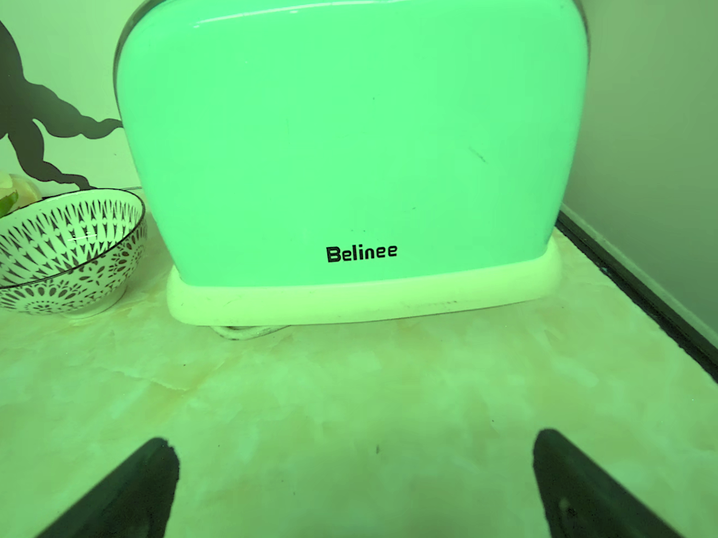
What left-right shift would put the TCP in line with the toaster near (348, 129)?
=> It's 4mm left.
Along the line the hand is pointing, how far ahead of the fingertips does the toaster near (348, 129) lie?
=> That'd be 125mm.
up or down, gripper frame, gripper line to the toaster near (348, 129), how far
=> That's 55mm up, gripper frame.
